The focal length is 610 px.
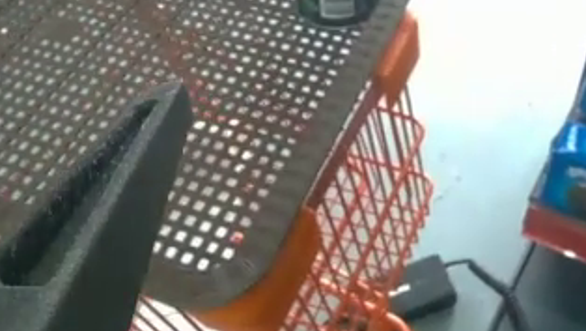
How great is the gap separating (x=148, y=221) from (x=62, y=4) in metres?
0.452

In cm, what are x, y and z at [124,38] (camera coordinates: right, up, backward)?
(-12.4, 9.6, -48.1)

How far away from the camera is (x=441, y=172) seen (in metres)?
1.227

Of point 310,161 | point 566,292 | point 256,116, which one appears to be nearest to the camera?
point 310,161

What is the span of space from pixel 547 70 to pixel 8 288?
141.3 cm

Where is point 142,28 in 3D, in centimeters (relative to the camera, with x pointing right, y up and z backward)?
(-11.1, 10.4, -48.4)

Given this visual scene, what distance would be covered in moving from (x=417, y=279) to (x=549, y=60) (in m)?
0.646

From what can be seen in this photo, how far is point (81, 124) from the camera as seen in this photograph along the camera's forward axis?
43.6 centimetres

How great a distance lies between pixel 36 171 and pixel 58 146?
21 millimetres

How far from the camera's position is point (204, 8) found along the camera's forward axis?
48.9 centimetres

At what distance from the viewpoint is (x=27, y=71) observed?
1.555 ft

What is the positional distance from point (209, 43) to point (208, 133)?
86mm

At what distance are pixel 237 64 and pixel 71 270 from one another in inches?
14.48

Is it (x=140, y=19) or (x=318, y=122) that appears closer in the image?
(x=318, y=122)

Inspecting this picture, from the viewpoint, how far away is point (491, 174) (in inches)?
47.28

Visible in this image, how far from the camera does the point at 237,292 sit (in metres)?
0.271

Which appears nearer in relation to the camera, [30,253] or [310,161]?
[30,253]

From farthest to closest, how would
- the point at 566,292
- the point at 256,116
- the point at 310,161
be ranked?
the point at 566,292 → the point at 256,116 → the point at 310,161

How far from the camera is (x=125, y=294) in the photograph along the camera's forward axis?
0.344 feet

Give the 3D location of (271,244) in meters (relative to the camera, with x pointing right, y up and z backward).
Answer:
(-0.008, -0.034, -0.274)

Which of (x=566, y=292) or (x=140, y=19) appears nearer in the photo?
(x=140, y=19)

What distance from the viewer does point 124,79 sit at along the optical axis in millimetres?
457

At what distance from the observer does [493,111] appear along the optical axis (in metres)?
1.294
